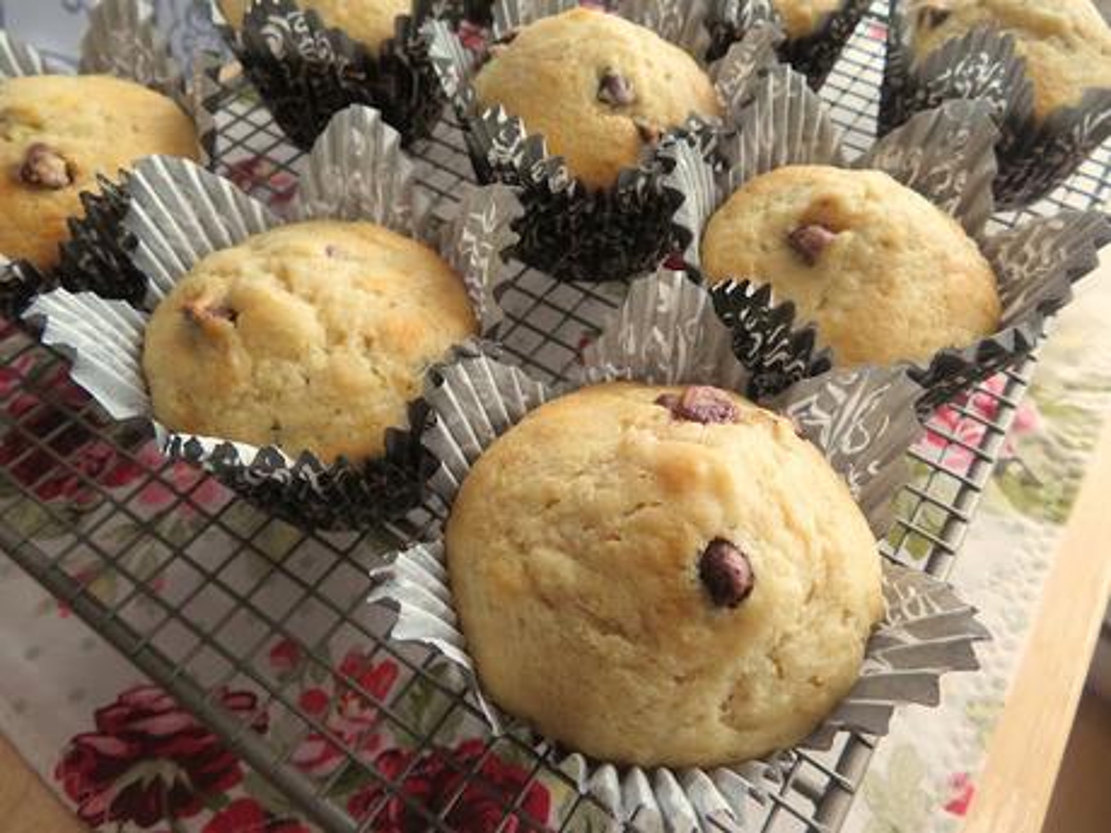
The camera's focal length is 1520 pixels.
Q: I'd like to know the width of the paper muffin liner at pixel column 824, row 418.
A: 36.4 centimetres
B: 5.1 centimetres
C: 18.9 centimetres
D: 9.8 centimetres
A: D
Q: What's the camera depth reading for the paper muffin liner at pixel column 824, row 418?
A: 2.7 centimetres
B: 12.4 centimetres
C: 5.8 centimetres
D: 26.8 centimetres
A: D
Q: What would you say the width of the muffin at pixel column 662, row 578 is?
A: 10.7 centimetres
B: 6.8 centimetres
A: B
